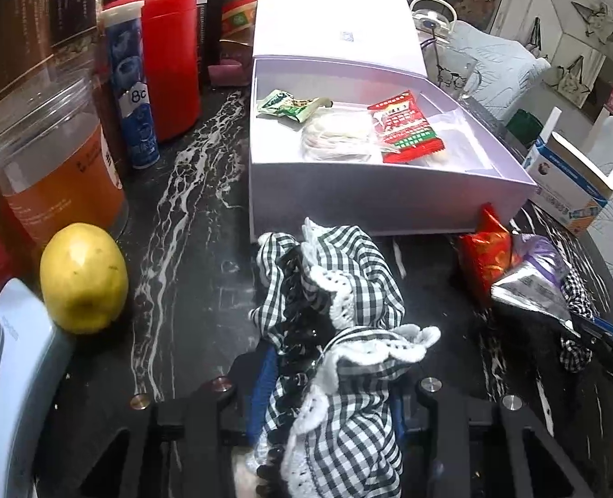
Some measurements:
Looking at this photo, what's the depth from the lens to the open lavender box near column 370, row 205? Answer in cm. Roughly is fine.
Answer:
16 cm
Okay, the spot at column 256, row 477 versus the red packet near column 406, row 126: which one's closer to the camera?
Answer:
The spot at column 256, row 477
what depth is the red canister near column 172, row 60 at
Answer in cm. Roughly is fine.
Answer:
18 cm
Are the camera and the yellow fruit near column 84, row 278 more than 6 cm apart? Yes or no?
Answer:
Yes
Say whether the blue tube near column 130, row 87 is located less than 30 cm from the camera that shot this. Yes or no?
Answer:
Yes
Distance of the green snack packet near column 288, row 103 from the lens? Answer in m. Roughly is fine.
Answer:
0.27 m
